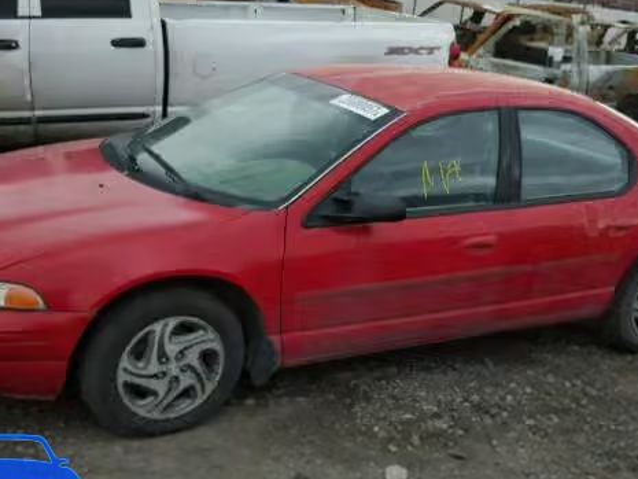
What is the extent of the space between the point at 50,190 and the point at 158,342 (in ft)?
2.82

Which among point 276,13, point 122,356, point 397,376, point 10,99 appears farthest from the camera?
point 276,13

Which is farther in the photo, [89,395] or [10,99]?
[10,99]

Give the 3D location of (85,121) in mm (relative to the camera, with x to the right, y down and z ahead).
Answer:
(-1554, -787, 6278)

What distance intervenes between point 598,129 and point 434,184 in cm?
110

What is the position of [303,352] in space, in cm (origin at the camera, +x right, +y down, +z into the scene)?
(-6, 48, 399)

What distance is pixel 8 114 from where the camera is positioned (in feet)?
19.7

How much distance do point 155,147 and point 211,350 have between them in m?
1.19

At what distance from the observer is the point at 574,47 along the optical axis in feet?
37.8

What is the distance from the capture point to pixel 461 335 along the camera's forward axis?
443cm

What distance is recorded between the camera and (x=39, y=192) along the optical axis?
3939 mm

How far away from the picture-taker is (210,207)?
12.6 feet

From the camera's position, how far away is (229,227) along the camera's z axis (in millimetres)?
3733

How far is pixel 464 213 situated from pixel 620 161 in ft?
3.51

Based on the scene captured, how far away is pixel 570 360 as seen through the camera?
4908mm

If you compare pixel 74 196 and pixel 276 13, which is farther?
pixel 276 13

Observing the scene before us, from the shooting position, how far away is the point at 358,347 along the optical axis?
162 inches

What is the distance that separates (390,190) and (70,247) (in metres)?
1.37

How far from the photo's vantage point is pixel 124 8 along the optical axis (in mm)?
6270

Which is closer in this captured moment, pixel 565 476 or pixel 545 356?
pixel 565 476

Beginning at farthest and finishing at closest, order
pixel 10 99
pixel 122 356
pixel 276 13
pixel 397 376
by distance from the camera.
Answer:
1. pixel 276 13
2. pixel 10 99
3. pixel 397 376
4. pixel 122 356

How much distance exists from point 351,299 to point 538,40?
8646mm

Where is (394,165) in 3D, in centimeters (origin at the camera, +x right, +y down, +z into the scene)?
(33, -32, 408)
